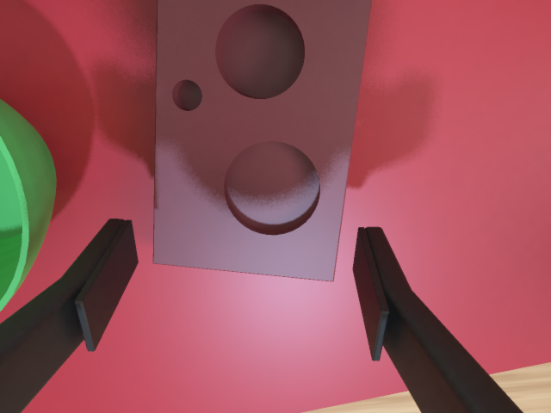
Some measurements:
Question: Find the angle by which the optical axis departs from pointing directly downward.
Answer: 16°

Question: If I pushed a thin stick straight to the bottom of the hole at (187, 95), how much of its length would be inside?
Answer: 0.8 cm

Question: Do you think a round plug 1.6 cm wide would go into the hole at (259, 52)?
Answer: yes

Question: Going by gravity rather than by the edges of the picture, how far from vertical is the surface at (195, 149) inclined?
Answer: 90°

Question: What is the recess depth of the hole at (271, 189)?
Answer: 0.5 cm

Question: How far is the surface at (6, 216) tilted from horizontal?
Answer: 0°

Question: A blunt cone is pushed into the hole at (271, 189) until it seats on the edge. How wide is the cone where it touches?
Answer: 3.4 cm

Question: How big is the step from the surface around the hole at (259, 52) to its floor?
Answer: 1.4 cm

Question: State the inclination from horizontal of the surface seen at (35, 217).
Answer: 78°

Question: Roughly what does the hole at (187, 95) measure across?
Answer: 1.0 cm

